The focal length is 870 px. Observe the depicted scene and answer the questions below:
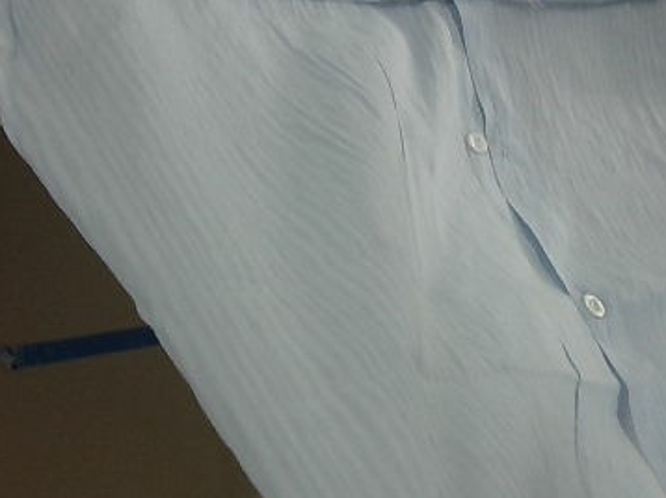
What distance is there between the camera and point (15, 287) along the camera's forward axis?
0.385 metres

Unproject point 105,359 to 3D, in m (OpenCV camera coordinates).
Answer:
(-0.104, 0.051, 0.397)

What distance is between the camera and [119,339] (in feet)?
1.312

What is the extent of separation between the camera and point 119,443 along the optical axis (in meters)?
0.399

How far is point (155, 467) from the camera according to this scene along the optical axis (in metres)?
0.404

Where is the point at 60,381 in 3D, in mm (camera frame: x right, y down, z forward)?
(-122, 60, 390)

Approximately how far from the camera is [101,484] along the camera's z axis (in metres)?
0.396

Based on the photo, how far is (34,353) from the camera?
38.7cm

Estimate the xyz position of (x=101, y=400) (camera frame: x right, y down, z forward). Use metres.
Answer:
(-0.105, 0.069, 0.396)

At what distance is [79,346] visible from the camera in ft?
1.291

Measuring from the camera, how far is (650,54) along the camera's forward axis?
19.33 inches

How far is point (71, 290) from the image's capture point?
0.393m
